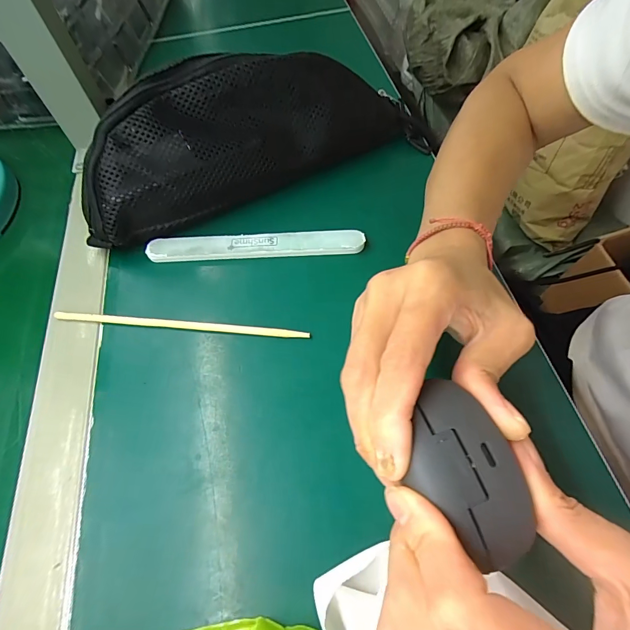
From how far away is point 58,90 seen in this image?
0.33m

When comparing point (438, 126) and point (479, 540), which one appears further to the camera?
point (438, 126)

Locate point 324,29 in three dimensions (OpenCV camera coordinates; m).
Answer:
(0.014, -0.416, 0.534)

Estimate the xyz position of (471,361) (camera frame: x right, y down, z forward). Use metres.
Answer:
(0.070, 0.021, 0.163)

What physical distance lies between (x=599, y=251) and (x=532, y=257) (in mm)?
313

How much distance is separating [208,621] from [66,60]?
0.42 meters

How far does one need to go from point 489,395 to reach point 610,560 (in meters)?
0.06

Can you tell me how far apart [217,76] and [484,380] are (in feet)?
0.92

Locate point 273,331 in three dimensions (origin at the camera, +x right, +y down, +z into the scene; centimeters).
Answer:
(-2.9, 1.2, 25.9)

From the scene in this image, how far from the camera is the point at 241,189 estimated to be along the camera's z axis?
30.2 cm

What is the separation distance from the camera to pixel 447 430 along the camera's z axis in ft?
0.46

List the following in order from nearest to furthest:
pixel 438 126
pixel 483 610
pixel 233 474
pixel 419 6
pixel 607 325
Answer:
pixel 483 610, pixel 233 474, pixel 607 325, pixel 419 6, pixel 438 126

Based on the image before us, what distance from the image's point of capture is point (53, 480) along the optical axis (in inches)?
8.49

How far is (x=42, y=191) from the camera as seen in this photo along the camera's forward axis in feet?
1.56

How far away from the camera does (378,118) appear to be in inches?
13.24

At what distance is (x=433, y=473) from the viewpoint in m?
0.13

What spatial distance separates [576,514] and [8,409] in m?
0.33

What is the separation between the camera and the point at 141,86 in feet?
0.88

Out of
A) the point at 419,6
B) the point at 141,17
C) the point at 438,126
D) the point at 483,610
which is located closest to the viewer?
the point at 483,610

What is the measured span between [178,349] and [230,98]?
0.19m

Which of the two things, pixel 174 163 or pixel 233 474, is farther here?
pixel 174 163

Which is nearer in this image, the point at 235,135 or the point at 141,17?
the point at 235,135

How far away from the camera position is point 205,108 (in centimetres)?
28.0
